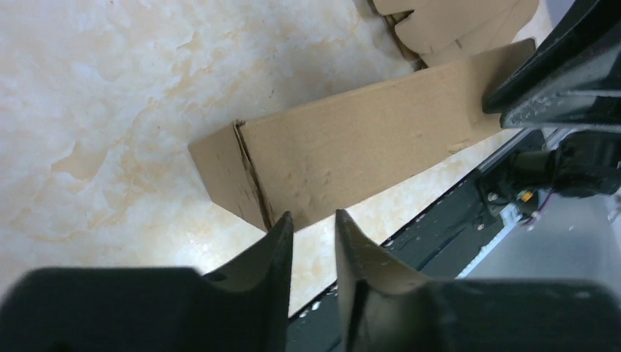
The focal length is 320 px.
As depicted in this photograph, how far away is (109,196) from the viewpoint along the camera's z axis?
27.9cm

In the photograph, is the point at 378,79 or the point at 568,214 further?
the point at 568,214

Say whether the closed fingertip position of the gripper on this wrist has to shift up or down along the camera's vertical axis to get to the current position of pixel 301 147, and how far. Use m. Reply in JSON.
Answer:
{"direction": "up", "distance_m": 0.034}

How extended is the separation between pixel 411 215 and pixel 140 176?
334 mm

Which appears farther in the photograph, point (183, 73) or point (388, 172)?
point (183, 73)

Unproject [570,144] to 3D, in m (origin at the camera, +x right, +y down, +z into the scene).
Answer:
(0.353, -0.044, 0.433)

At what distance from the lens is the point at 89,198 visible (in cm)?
27.2

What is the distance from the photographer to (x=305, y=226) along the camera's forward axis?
0.163 meters

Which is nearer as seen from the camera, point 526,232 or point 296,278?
point 296,278

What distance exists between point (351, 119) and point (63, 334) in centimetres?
15.7

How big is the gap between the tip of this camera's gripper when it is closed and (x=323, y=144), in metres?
0.040

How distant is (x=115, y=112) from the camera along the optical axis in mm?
281

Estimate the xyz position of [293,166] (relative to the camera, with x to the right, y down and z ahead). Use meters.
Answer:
(-0.011, -0.005, 0.160)

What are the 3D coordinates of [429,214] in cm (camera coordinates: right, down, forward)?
(16.3, 5.5, 45.2)

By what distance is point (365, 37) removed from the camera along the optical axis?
0.404 meters

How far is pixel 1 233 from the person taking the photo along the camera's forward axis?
0.808ft

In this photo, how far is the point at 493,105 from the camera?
0.738 feet

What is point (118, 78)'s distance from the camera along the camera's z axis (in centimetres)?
28.1

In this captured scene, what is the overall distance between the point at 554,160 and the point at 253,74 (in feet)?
1.454

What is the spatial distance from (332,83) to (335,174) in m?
0.241

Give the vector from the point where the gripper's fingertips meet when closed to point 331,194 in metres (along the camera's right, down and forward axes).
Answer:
(0.008, -0.010, 0.018)

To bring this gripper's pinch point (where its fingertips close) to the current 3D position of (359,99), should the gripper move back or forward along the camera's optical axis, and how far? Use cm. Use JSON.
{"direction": "forward", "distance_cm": 2.7}

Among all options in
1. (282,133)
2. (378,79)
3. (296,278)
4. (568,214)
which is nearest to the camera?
(282,133)

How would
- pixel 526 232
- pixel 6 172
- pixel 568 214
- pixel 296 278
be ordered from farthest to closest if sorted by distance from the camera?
pixel 568 214, pixel 526 232, pixel 296 278, pixel 6 172

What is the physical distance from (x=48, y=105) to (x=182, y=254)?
6.69 inches

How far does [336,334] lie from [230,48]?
0.347 metres

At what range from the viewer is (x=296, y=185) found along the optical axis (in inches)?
6.31
